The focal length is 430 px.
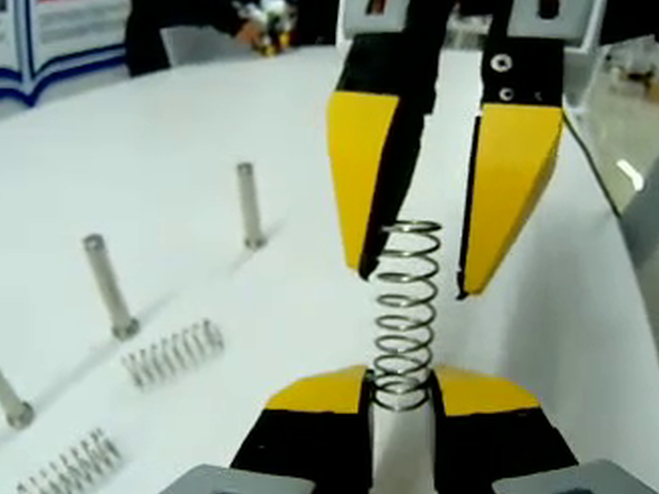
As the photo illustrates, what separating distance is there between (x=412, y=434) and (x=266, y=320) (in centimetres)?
10.2

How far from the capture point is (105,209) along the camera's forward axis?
0.35m

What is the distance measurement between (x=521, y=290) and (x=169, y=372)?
19.9 centimetres

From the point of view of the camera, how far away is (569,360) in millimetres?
182

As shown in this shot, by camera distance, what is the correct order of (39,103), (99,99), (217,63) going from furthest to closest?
(39,103)
(217,63)
(99,99)

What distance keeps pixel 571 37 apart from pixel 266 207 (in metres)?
0.29

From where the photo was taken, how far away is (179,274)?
0.27 meters

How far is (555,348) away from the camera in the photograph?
0.19m

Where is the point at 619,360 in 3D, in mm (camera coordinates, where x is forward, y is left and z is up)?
(173, -141, -65)

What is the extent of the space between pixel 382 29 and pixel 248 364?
0.16 metres

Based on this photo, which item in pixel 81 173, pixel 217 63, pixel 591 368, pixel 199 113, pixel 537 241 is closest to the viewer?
pixel 591 368

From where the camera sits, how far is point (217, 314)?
23.5cm

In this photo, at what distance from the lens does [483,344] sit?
0.661 ft

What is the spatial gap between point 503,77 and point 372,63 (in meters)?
0.04

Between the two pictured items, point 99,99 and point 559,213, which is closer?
point 559,213

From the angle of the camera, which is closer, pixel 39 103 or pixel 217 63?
pixel 217 63

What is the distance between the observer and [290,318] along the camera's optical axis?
23.1 cm

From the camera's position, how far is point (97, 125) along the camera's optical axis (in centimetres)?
64.0

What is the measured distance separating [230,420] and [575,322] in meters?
0.18

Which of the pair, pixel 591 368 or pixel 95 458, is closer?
pixel 95 458

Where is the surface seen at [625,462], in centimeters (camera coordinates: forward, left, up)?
(12.6, -11.2, -9.6)

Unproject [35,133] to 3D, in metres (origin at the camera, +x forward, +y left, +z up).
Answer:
(0.627, 0.549, 0.172)

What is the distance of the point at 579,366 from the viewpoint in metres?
0.18
